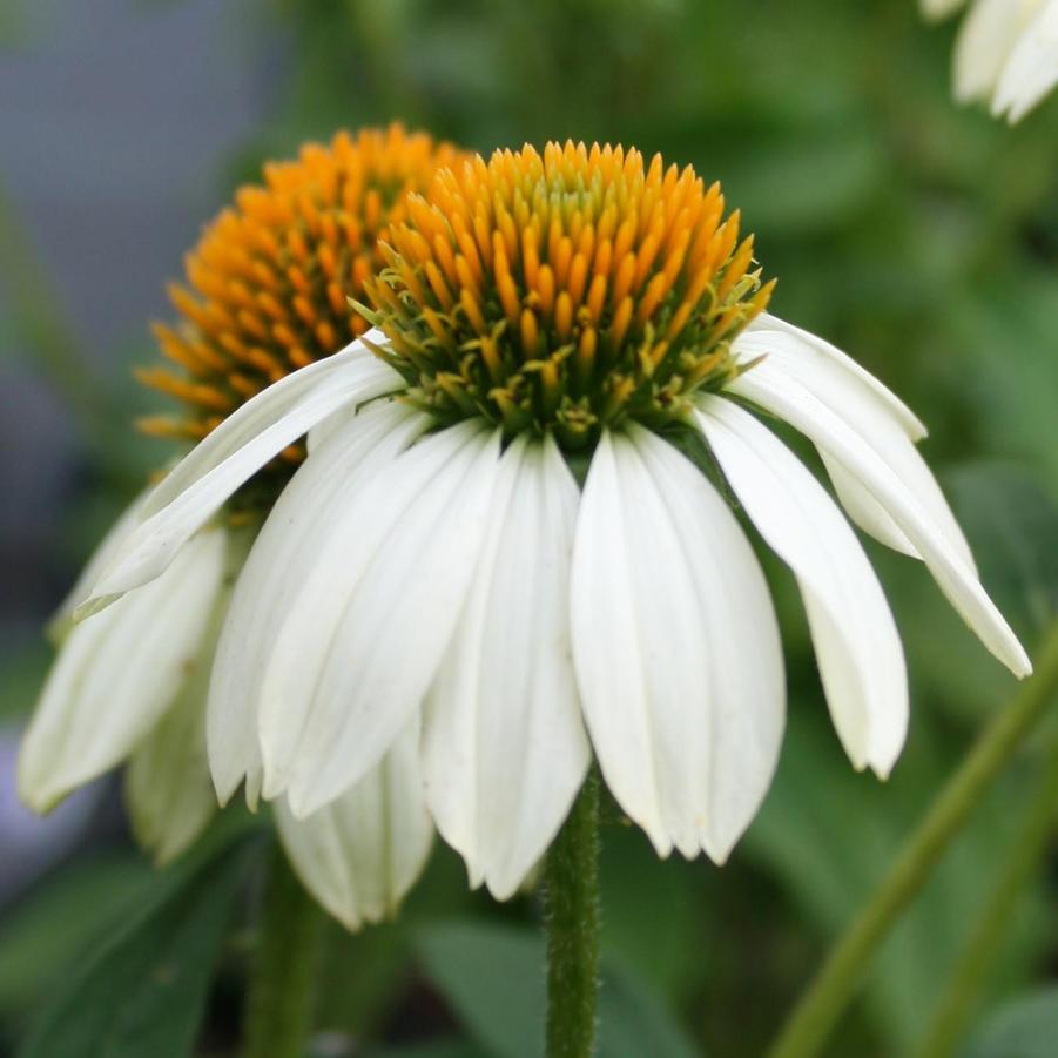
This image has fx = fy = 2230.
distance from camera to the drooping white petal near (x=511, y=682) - 173 mm
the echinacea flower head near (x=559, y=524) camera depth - 182 mm
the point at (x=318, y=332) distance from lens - 235 mm
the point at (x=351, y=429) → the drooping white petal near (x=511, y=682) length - 33 mm
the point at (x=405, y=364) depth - 199 mm
